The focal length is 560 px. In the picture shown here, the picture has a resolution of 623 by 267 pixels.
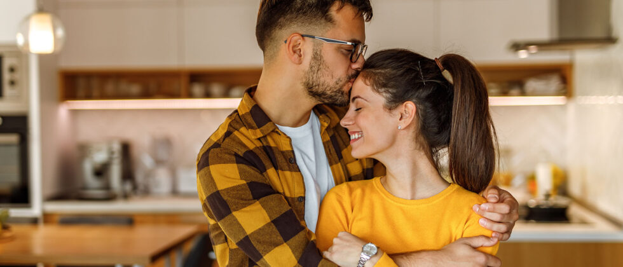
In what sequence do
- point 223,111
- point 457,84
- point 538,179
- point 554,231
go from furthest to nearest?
point 223,111 → point 538,179 → point 554,231 → point 457,84

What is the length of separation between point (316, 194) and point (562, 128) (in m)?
3.28

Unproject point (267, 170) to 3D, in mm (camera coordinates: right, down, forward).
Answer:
(-120, 99, 1521)

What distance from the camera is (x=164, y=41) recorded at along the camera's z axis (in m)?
4.25

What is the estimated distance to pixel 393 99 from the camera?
1.53 m

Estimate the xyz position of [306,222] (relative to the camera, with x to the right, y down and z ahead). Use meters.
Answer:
(-0.01, 0.25, 1.61)

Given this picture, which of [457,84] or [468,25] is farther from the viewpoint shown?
[468,25]

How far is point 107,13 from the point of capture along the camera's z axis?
14.1ft

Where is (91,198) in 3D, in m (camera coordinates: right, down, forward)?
(-1.65, 0.48, 4.20)

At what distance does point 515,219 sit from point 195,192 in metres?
3.25

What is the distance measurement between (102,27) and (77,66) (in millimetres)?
355

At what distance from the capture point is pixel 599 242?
316cm

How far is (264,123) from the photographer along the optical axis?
1586 mm

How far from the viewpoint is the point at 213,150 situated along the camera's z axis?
146cm

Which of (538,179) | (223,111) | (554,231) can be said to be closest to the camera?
(554,231)

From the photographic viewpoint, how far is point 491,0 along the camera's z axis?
13.1 ft

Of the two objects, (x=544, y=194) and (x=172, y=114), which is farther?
(x=172, y=114)

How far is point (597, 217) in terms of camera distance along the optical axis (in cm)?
341

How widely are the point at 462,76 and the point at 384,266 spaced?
1.79 feet

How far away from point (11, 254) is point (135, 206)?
1190mm

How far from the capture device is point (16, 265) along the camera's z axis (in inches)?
147

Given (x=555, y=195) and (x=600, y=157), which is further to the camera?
(x=555, y=195)

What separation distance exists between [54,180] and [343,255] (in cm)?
359
